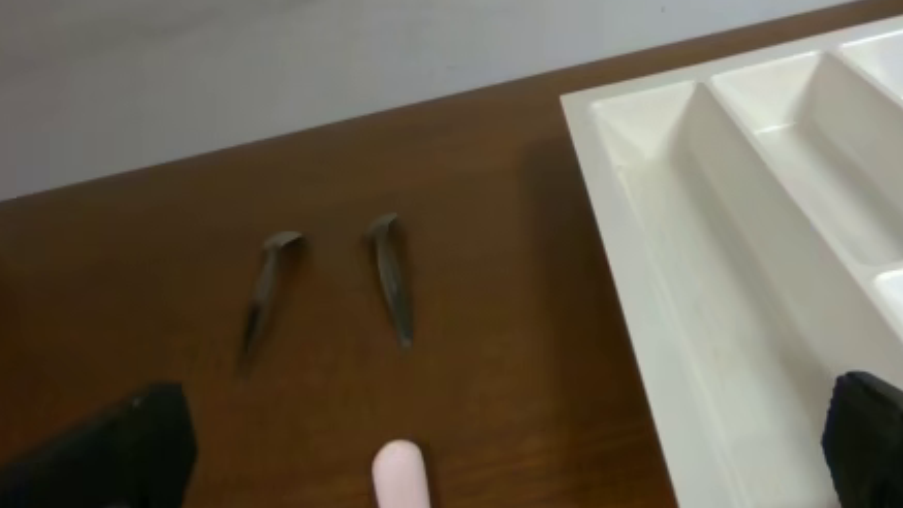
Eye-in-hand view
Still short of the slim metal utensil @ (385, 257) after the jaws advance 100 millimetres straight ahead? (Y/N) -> Y.
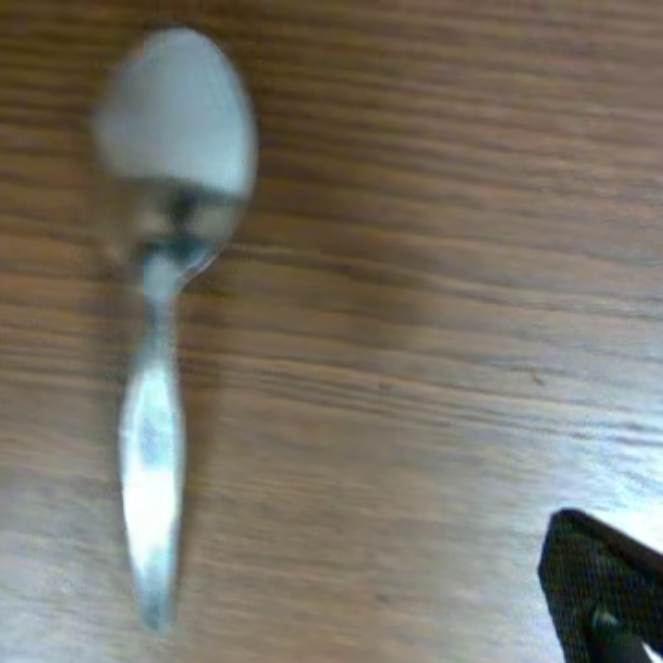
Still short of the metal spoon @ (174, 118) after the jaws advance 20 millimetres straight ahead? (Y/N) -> Y.
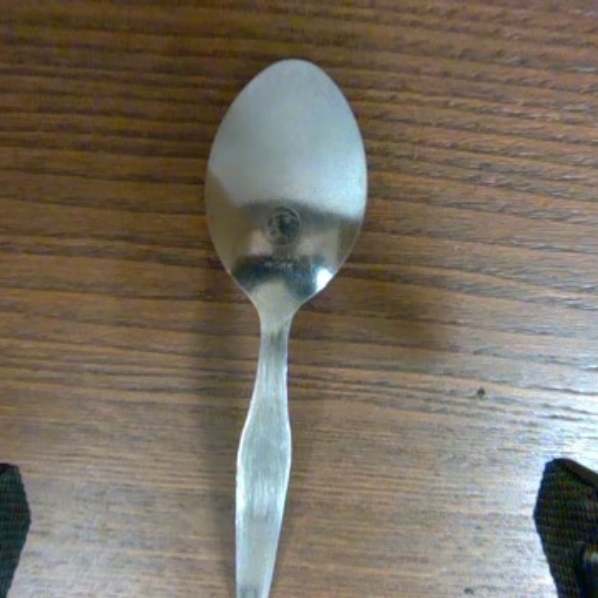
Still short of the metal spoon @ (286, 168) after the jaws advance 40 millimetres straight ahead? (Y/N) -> N.
